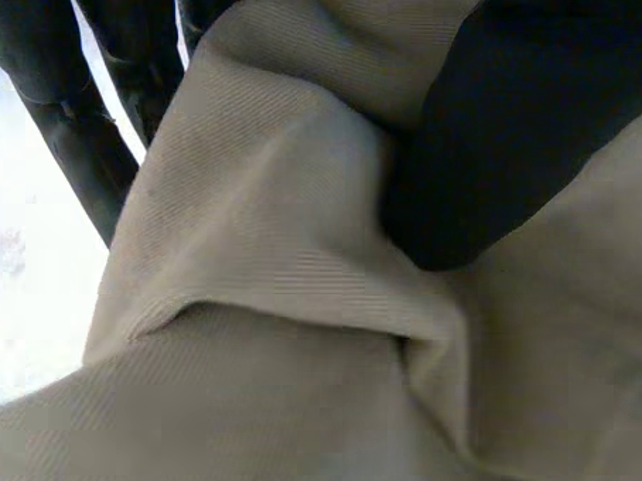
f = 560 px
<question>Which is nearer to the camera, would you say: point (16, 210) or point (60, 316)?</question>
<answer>point (60, 316)</answer>
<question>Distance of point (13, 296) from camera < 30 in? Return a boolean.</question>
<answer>true</answer>
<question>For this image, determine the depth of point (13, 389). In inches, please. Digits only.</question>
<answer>22.0</answer>
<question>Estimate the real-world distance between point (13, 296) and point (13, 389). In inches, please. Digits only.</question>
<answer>4.9</answer>
